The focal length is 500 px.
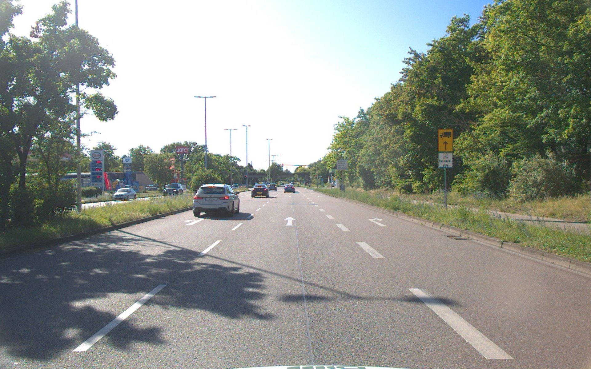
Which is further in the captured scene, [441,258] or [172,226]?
[172,226]

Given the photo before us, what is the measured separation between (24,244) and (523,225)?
38.7ft

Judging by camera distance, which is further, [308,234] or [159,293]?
[308,234]

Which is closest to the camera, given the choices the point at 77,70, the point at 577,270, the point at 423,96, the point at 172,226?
the point at 577,270

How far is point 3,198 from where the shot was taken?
1311 centimetres

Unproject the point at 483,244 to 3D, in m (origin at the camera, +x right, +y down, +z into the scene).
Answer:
(4.73, 1.56, 12.81)

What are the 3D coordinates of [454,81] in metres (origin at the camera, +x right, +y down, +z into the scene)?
(11.31, -7.00, 36.40)

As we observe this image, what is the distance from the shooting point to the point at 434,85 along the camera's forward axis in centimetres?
3770

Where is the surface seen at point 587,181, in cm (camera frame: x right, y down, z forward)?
(1224, -1, 2116)

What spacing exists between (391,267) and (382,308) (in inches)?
122

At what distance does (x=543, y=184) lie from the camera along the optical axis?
848 inches

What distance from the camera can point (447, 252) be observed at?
11.4 m

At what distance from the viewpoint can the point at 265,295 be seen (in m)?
6.88

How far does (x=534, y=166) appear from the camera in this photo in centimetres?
2204

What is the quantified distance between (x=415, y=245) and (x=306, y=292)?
6269 millimetres

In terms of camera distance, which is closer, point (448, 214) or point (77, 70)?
point (77, 70)

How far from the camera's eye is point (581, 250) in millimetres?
9726

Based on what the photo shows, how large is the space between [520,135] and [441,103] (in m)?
8.43

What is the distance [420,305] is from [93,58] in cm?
1328

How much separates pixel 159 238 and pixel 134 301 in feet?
25.5

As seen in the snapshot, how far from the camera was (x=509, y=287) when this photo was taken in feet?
24.9

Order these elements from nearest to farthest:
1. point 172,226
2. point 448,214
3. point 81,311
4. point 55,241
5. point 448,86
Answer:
point 81,311, point 55,241, point 172,226, point 448,214, point 448,86

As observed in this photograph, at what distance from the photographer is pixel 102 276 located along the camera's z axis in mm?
8400
